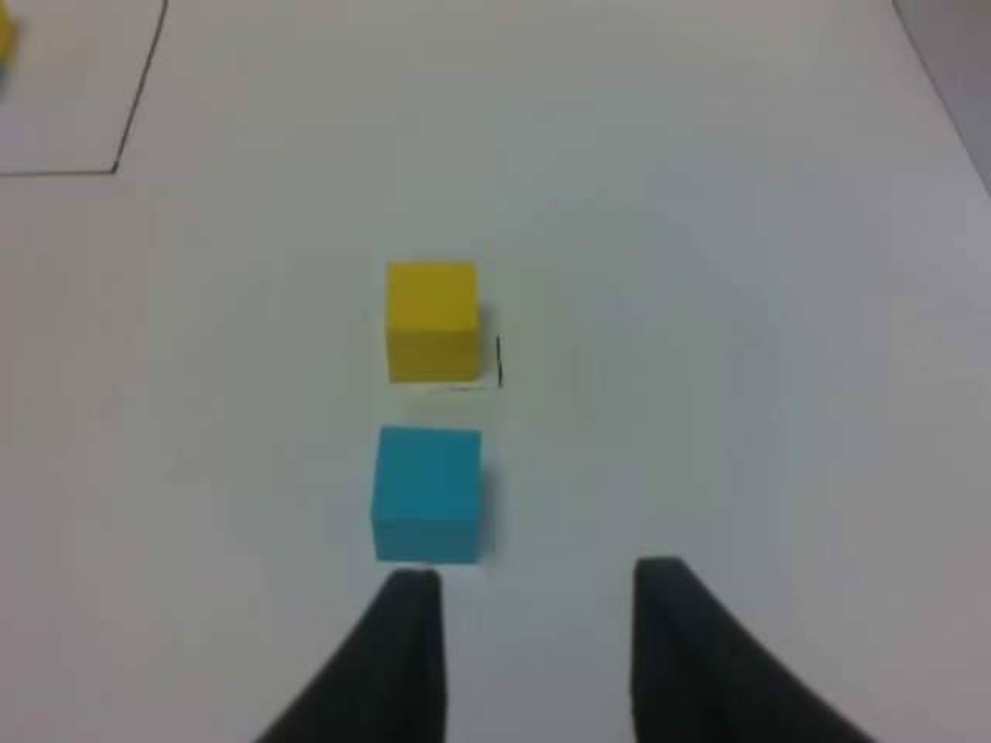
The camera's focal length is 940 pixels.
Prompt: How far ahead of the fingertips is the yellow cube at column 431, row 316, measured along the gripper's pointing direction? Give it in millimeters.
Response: 294

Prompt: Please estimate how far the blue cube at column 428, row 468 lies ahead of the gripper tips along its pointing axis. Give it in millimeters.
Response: 228

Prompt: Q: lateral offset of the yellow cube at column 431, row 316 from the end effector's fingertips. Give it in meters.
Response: 0.023 left

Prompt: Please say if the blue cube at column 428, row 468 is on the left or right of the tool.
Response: left

